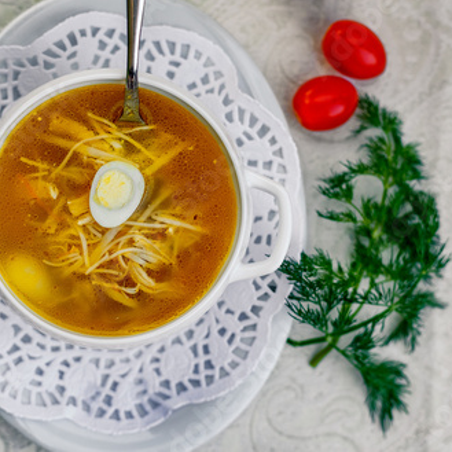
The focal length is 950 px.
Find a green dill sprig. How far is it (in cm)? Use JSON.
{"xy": [373, 263], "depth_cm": 48.2}
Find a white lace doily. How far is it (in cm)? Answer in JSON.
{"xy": [39, 355], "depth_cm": 43.6}
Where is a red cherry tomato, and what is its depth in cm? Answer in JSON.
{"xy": [324, 102], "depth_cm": 47.3}
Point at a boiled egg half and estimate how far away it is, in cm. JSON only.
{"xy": [116, 193], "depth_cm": 39.0}
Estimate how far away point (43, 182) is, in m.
0.39
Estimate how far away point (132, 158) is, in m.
0.40
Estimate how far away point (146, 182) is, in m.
0.40
